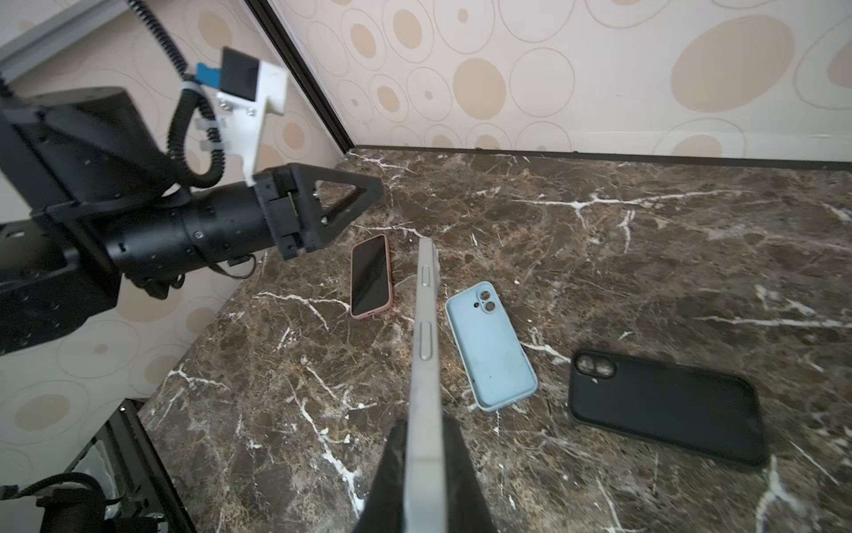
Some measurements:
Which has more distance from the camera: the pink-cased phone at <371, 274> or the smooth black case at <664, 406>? My answer is the pink-cased phone.
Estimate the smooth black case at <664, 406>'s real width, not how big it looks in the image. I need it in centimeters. roughly 7.3 centimeters
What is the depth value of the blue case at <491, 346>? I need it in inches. About 14.9 inches.
